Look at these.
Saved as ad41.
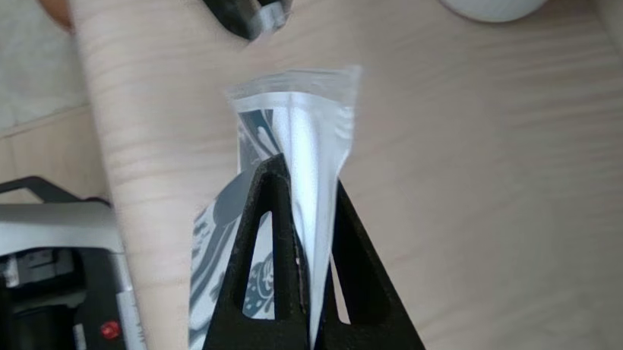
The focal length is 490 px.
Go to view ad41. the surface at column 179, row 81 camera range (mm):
314
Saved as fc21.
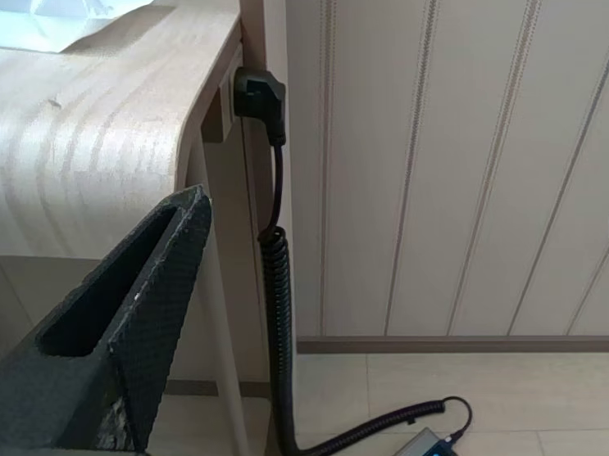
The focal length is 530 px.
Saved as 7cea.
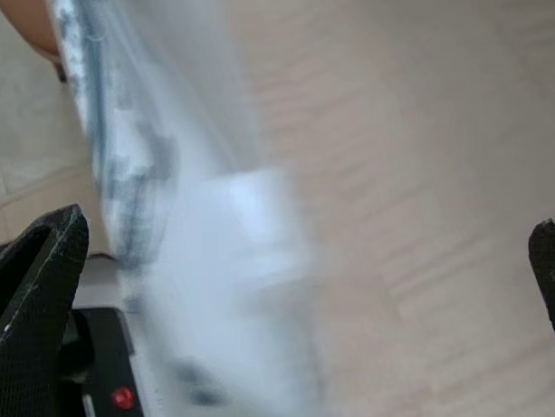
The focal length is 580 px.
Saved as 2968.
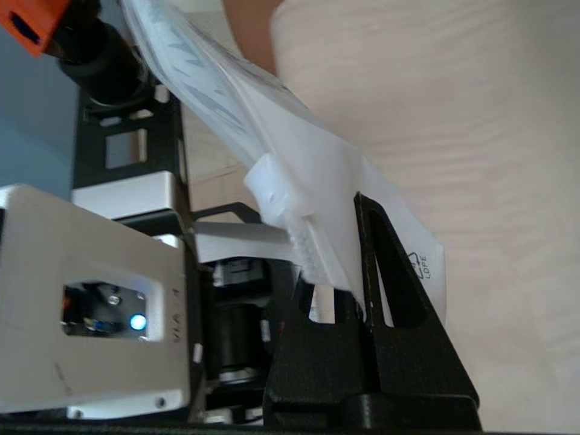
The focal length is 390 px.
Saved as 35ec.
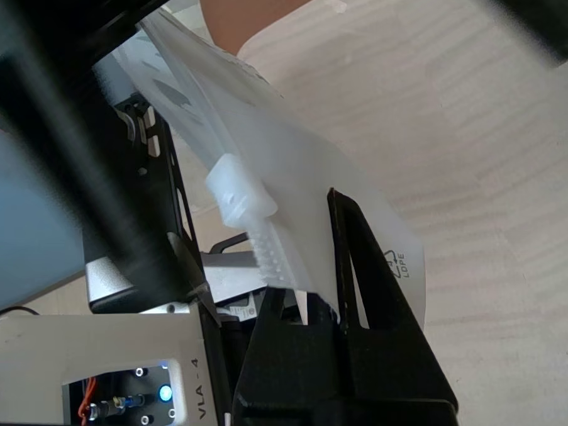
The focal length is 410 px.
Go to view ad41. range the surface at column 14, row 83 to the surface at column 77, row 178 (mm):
333
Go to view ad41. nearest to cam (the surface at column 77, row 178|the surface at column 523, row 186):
surface at column 523, row 186
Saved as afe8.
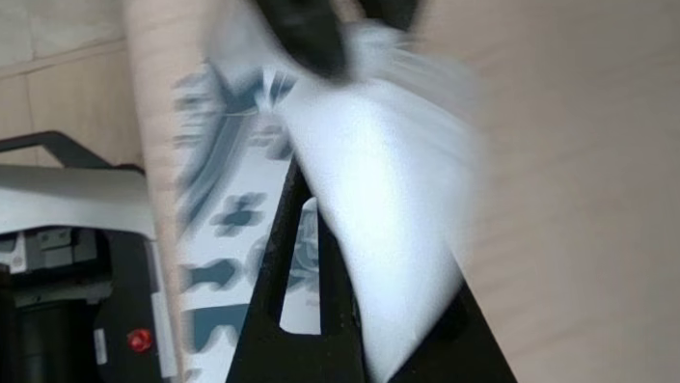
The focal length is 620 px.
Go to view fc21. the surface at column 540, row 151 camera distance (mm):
688
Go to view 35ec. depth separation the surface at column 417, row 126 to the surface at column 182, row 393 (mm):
172
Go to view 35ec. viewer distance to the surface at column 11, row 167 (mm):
881
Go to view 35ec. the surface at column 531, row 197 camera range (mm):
199
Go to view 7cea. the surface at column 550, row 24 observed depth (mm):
340
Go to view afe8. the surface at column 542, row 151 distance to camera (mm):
272
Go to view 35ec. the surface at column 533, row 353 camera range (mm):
179
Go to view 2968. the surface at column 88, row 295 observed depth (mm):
502
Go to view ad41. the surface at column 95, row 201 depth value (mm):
834
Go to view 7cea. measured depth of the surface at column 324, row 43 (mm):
351
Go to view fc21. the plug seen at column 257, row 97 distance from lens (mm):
389
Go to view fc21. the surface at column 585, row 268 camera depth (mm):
837
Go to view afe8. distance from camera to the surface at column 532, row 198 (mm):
267
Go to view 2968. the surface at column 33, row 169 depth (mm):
1071
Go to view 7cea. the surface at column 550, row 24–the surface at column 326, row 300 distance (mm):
209
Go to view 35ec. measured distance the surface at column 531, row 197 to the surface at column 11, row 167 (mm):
997
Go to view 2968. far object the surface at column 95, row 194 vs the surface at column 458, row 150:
surface at column 95, row 194
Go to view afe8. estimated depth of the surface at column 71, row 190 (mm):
806
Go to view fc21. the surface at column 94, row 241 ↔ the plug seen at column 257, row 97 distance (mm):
161
